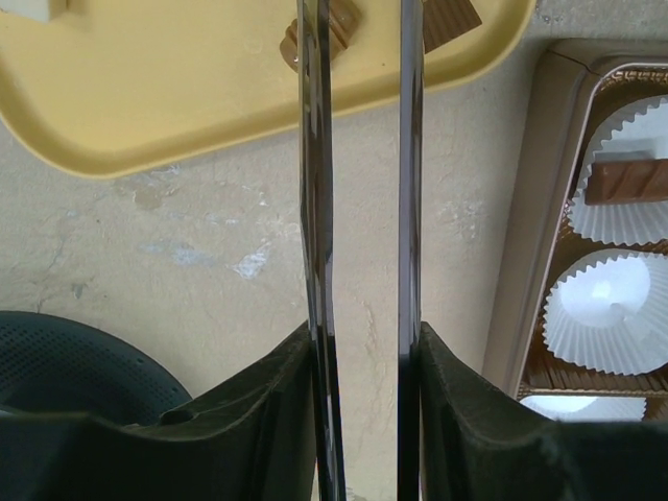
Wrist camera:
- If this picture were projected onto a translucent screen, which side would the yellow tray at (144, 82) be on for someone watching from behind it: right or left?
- right
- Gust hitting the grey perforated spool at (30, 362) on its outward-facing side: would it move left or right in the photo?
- right
